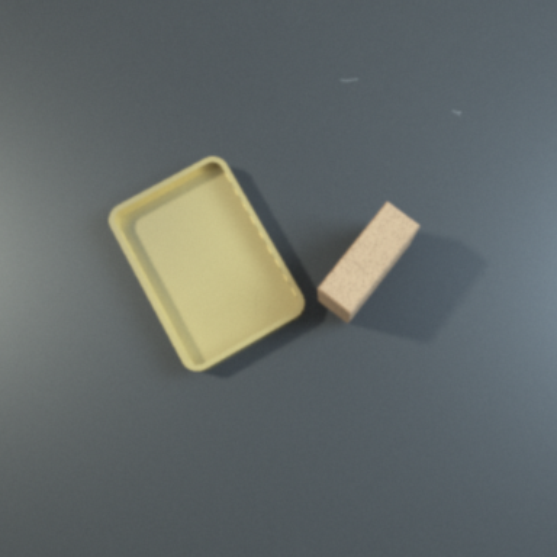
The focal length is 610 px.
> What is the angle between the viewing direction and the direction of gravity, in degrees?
About 11 deg.
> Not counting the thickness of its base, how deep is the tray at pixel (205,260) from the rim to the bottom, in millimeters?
About 8 mm.
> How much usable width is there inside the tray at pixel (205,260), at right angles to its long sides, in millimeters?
About 60 mm.
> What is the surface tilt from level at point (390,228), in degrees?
About 0 deg.
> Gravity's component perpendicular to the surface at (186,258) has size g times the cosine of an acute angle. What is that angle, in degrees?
About 0 deg.
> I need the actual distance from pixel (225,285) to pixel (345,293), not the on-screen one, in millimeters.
About 70 mm.
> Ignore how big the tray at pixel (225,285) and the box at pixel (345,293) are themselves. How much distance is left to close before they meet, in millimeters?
About 7 mm.
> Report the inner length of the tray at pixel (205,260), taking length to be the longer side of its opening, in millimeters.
About 88 mm.
